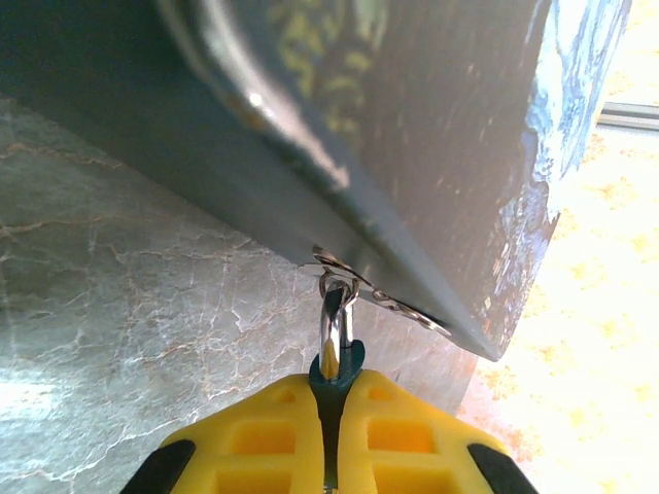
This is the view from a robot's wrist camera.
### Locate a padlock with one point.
column 335, row 366

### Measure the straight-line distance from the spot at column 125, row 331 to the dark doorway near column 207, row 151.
I can't tell, because I don't see any dark doorway.

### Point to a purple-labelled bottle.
I can't answer that: there isn't a purple-labelled bottle in the photo.

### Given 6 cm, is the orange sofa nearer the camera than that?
I can't see the orange sofa here.

